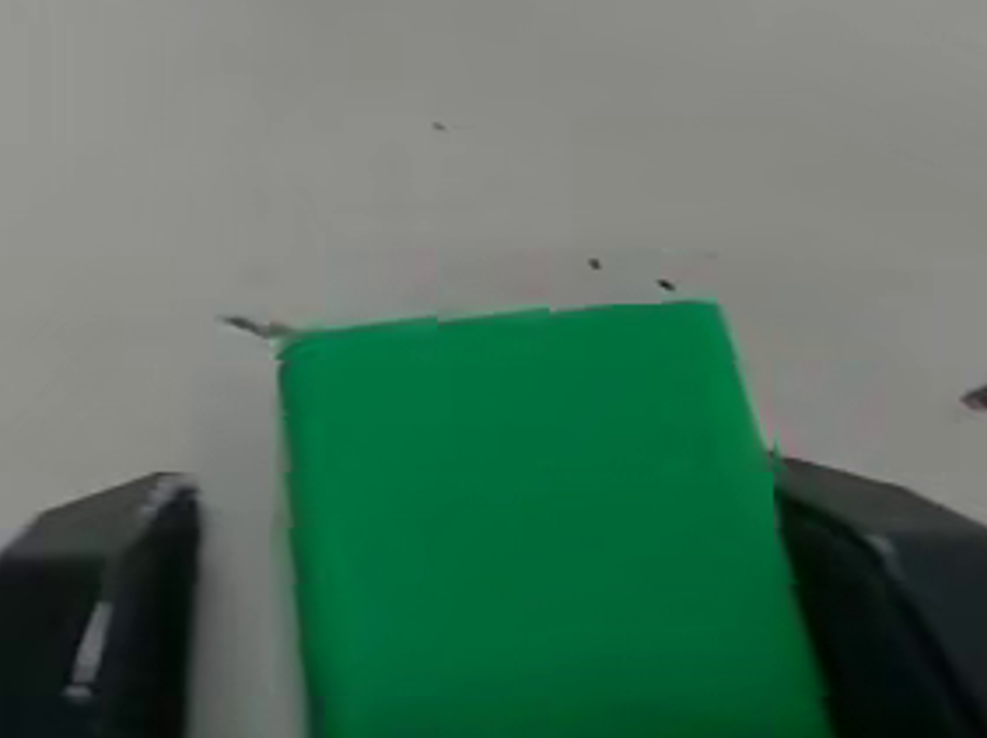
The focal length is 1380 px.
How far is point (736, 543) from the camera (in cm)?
7.5
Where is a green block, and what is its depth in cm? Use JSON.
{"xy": [547, 610], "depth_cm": 7.3}
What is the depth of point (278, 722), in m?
0.094
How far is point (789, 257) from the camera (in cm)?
11.5
